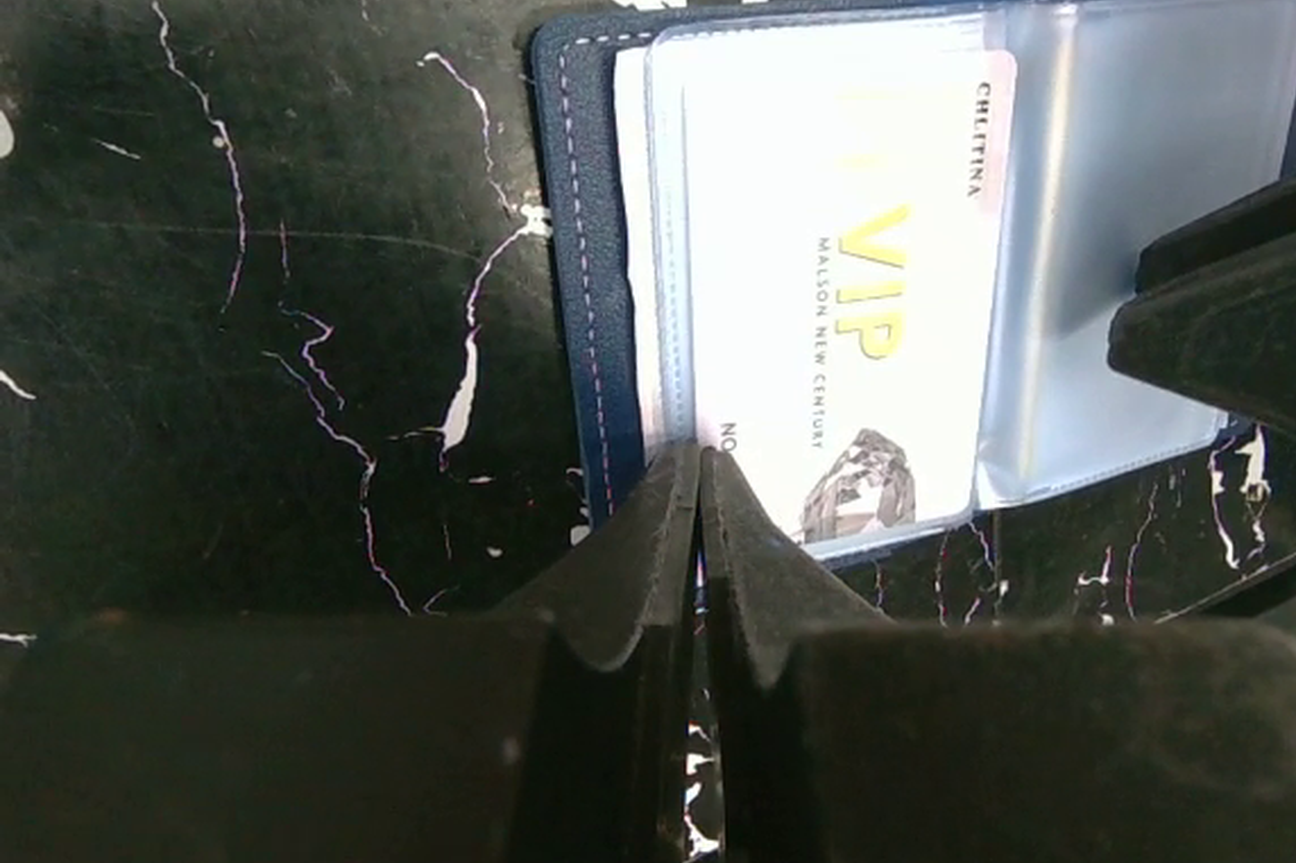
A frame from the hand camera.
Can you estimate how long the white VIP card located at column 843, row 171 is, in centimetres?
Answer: approx. 8.7 cm
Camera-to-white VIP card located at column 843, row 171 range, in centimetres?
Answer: approx. 14.0 cm
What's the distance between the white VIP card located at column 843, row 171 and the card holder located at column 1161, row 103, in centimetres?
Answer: approx. 6.6 cm
